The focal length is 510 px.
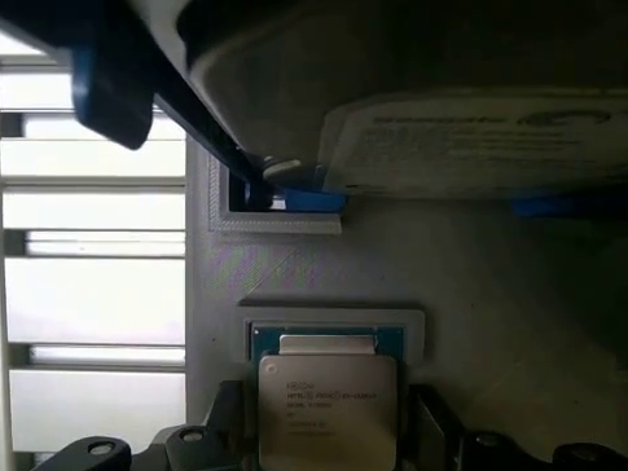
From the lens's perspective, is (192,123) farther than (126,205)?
No

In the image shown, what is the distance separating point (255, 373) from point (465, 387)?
2.68 inches

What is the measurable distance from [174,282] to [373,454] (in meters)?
0.084

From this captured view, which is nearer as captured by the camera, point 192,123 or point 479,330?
point 192,123

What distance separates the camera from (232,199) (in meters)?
0.126

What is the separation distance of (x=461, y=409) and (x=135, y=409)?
0.362 ft

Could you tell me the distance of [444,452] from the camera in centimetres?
11.7

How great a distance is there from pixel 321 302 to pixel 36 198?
4.04 inches

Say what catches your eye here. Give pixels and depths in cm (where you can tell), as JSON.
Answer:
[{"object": "cpu", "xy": [326, 413], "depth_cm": 15.1}, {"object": "hard drive", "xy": [492, 131]}]

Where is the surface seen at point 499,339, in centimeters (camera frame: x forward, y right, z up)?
(16.5, 5.9, -3.3)

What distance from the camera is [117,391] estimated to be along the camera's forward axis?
17.2 centimetres

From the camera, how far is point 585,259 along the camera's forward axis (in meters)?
0.165

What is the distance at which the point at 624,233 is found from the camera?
16.5 cm

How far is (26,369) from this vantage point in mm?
171

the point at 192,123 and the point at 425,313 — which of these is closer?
the point at 192,123

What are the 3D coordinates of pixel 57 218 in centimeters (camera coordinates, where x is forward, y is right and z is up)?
(16.9, -8.7, 0.6)

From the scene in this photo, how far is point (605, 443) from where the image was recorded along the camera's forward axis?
0.550 feet

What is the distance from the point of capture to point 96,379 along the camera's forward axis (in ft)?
0.562
